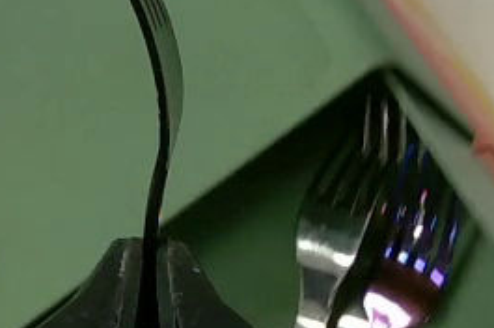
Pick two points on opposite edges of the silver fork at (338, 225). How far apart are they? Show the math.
Physical span ~ 2.4 cm
Edge pixels: (299, 214), (367, 234)
Span in pixels = sqrt((367 - 299)**2 + (234 - 214)**2) = 71 px
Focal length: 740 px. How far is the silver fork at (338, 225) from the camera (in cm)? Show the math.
Depth = focal length * physical span / span in pixels = 740 * 2.4 / 71 = 25.0 cm
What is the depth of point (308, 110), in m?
0.197
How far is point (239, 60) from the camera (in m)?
0.222
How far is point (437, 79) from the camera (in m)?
0.225
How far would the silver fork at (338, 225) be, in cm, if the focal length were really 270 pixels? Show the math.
Depth = focal length * physical span / span in pixels = 270 * 2.4 / 71 = 9.1 cm
